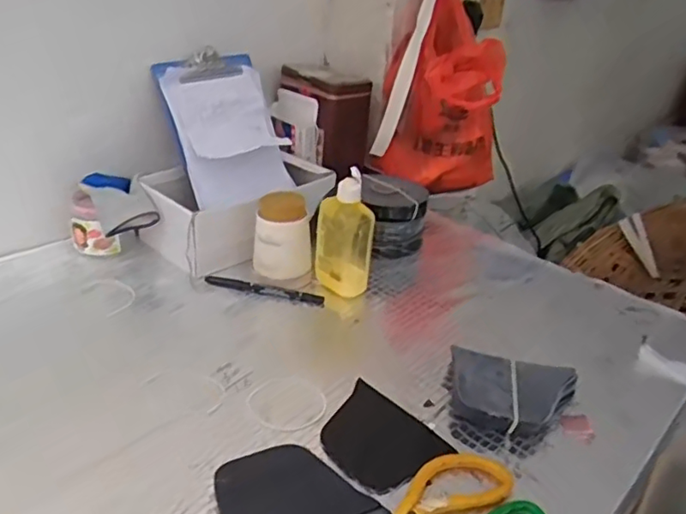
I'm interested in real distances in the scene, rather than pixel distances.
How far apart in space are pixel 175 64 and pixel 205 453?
0.53m

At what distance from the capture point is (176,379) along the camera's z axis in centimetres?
58.8

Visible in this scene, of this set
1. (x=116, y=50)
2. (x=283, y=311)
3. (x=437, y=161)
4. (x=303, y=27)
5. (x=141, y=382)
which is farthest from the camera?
(x=303, y=27)

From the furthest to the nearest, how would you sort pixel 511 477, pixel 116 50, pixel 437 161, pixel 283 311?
pixel 437 161 > pixel 116 50 > pixel 283 311 > pixel 511 477

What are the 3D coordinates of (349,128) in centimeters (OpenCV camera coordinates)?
(1.0, -19.3, 91.1)

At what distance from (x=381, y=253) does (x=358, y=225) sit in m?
0.12

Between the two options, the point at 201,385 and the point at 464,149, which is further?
the point at 464,149

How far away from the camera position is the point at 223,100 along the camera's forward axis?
2.758 ft

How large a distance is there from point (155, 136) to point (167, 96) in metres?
0.06

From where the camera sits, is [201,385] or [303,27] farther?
[303,27]

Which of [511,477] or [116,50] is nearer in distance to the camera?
[511,477]

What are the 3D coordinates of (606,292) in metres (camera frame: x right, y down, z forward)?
(0.328, 0.044, 0.760)

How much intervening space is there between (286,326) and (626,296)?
16.68 inches

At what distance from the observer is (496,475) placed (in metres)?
0.51

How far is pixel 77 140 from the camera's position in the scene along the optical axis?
815 mm

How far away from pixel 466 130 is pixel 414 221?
188 mm

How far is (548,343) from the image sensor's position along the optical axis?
30.16 inches

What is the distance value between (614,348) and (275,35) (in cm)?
74.9

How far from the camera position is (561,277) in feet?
2.58

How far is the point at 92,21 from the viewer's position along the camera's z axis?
30.57 inches

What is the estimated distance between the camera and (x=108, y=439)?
0.51 meters

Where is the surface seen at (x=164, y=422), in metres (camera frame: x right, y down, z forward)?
(-0.156, 0.145, 0.532)

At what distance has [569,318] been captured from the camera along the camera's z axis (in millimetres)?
756
